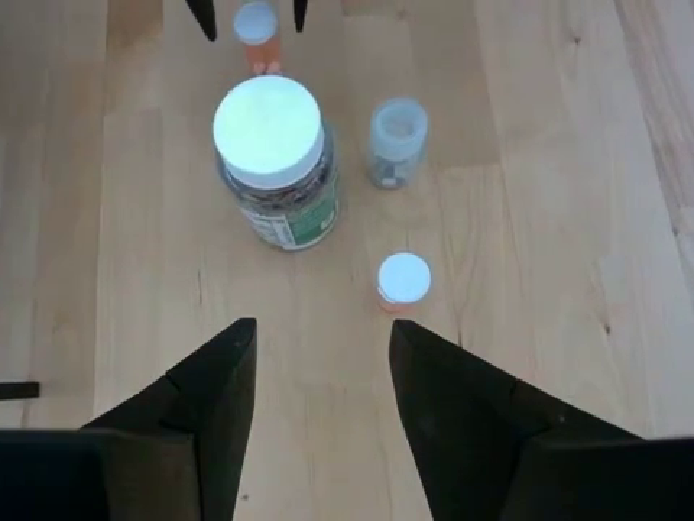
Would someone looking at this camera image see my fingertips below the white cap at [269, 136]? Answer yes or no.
Yes
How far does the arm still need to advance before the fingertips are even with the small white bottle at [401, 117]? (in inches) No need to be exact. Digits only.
7
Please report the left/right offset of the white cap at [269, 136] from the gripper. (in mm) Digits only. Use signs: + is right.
-16
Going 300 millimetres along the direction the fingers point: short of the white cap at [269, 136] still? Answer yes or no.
No
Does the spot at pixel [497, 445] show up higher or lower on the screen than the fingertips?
Lower
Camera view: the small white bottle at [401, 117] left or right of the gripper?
right
